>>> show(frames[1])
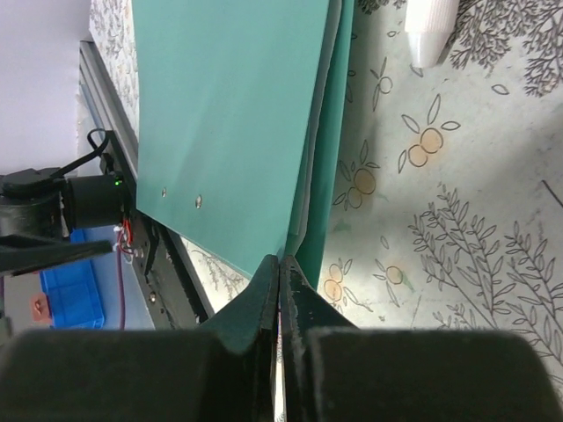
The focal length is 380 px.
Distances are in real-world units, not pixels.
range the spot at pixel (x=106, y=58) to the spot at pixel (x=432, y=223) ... 492 mm
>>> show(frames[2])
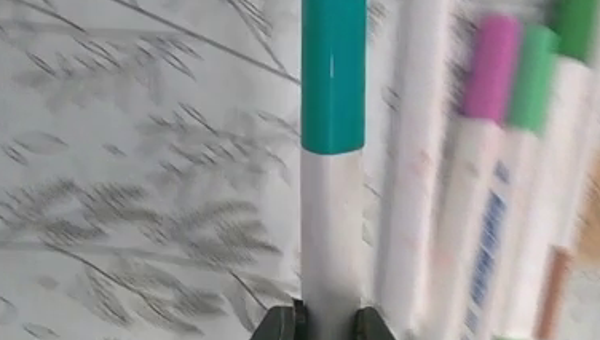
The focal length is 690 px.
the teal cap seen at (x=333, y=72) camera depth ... 122 mm
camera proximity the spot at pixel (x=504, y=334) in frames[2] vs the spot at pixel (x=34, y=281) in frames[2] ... the spot at pixel (x=34, y=281) in frames[2]
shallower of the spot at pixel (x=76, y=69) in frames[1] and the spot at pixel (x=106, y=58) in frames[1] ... the spot at pixel (x=106, y=58) in frames[1]
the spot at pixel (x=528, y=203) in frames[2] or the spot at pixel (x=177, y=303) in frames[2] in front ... the spot at pixel (x=177, y=303) in frames[2]
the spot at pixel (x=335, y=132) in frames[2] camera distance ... 125 mm
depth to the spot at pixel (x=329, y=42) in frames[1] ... 152 mm
